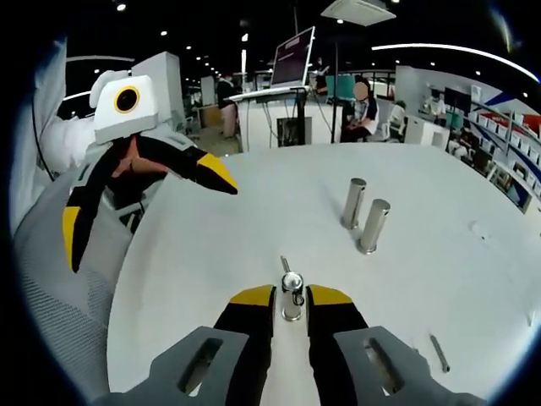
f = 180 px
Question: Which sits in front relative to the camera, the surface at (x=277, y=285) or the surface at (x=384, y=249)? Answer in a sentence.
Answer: From the camera's viewpoint, the closer of the surface at (x=277, y=285) and the surface at (x=384, y=249) is the surface at (x=277, y=285).

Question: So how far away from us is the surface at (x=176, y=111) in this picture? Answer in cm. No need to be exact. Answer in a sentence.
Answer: The range from the camera to the surface at (x=176, y=111) is 339 cm.

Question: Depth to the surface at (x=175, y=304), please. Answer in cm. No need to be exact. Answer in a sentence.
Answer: Along the camera's viewing axis, the surface at (x=175, y=304) is 14 cm out.

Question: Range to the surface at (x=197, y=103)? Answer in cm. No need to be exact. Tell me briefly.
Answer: The surface at (x=197, y=103) is at a depth of 406 cm.

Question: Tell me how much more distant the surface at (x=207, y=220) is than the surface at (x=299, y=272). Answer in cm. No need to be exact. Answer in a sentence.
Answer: The surface at (x=207, y=220) sits deeper in the scene than the surface at (x=299, y=272), by 7 cm.

